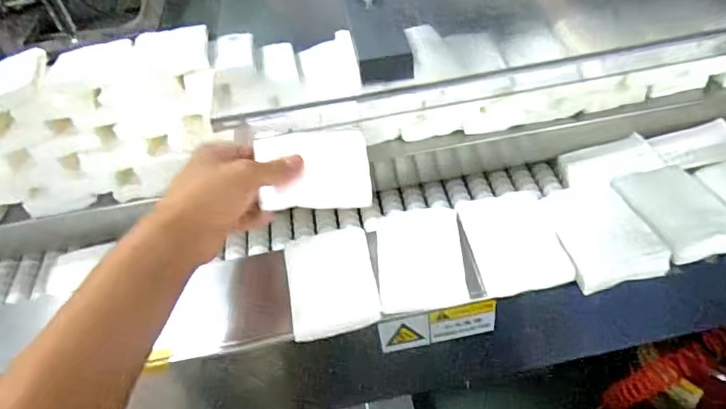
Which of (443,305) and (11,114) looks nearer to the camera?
(443,305)

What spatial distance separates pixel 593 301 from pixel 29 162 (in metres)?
1.060

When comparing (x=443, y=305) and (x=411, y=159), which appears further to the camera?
(x=411, y=159)

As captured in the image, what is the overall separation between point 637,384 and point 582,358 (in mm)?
117

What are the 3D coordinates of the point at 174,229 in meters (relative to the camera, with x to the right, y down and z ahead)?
(-0.134, 0.017, 0.370)

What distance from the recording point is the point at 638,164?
566 mm

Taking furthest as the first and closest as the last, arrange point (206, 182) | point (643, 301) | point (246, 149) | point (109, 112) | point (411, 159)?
point (643, 301) > point (411, 159) > point (109, 112) > point (246, 149) > point (206, 182)

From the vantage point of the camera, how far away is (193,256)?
1.267 feet

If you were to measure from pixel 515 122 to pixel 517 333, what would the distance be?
732 millimetres

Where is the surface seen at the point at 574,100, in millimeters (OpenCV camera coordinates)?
(236, -115, 565)

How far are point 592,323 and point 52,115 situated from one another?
1059 millimetres

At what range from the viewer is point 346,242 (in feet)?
1.557

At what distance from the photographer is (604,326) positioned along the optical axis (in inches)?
43.44

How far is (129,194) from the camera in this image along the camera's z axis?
0.561 metres

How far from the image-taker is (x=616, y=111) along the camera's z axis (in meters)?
0.582

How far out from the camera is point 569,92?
1.841ft

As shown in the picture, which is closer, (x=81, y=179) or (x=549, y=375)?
(x=81, y=179)

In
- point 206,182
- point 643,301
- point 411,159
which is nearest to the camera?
point 206,182

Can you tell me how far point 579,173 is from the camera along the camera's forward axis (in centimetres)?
58.2

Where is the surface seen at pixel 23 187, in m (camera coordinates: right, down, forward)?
(-0.353, -0.018, 0.548)

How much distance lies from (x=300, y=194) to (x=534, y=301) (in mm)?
854

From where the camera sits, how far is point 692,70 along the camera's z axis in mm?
578

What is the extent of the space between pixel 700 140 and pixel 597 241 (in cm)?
24.8
